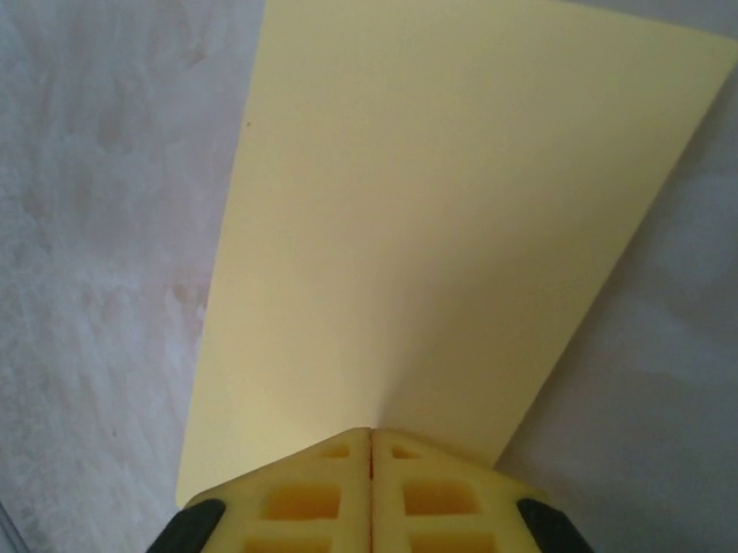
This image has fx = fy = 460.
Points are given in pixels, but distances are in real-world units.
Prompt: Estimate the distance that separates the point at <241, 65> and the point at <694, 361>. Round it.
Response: around 0.12 meters

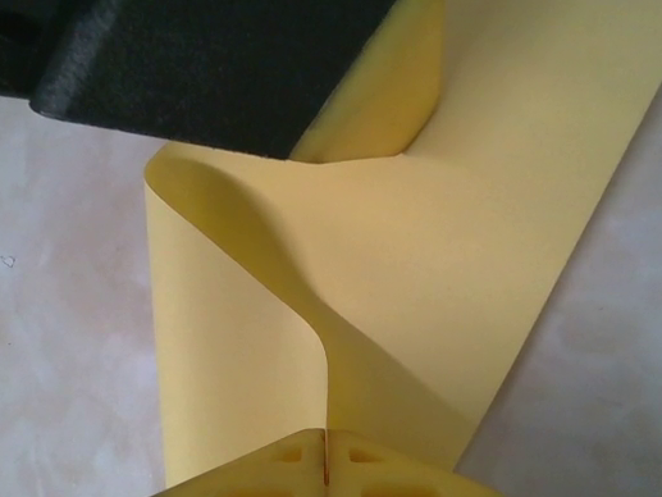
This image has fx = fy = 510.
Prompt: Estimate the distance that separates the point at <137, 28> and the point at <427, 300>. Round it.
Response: around 0.07 meters

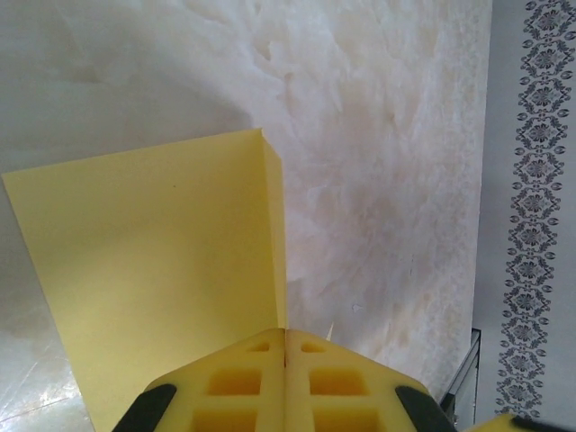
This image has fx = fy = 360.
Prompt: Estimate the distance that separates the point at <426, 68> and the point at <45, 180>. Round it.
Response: around 0.34 meters

